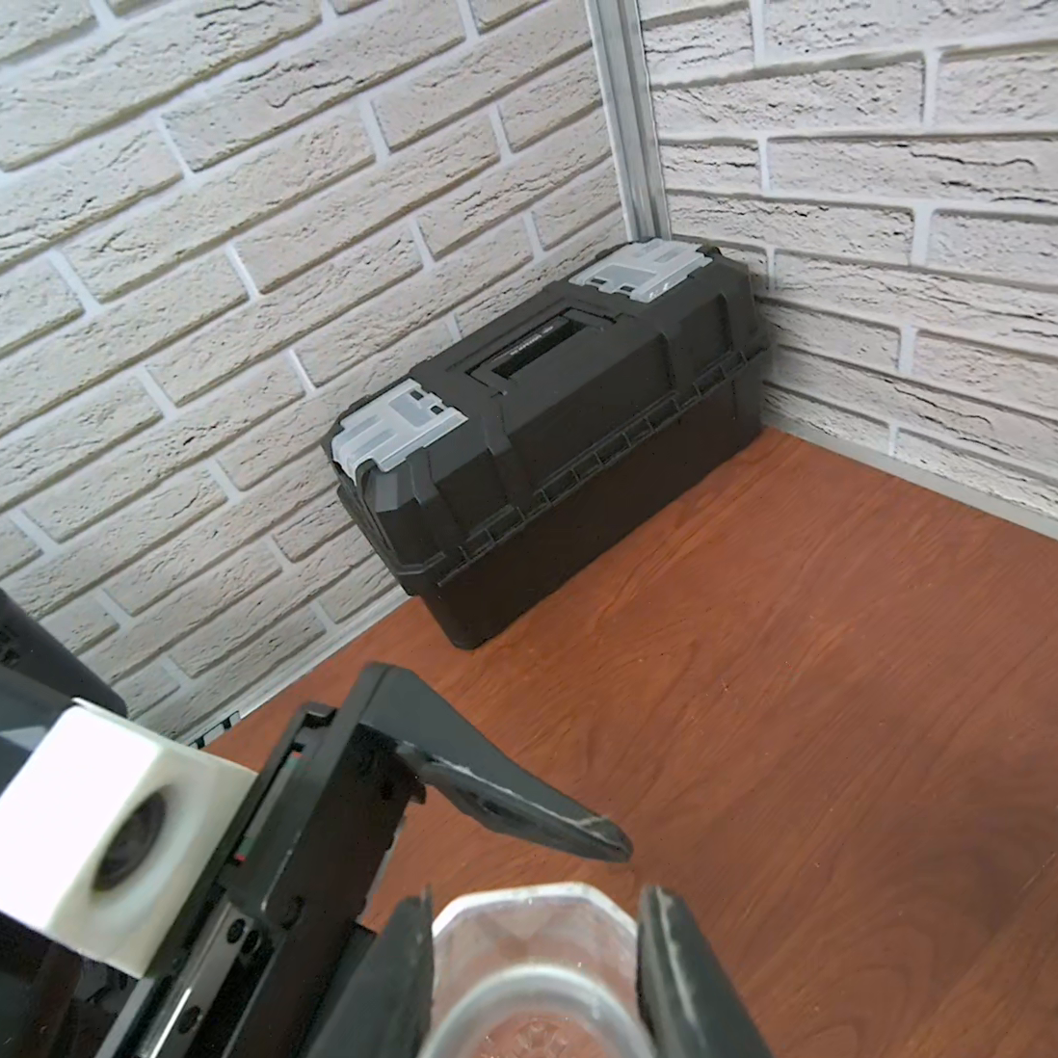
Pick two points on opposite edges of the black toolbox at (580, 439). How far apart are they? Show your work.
Real size ~ 23.8 cm
Edge pixels: (496, 318), (639, 524)
Size in pixels = sqrt((639 - 496)**2 + (524 - 318)**2) = 251 px
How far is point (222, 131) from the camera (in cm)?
50.5
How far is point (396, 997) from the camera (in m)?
0.07
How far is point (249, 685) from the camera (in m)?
0.71
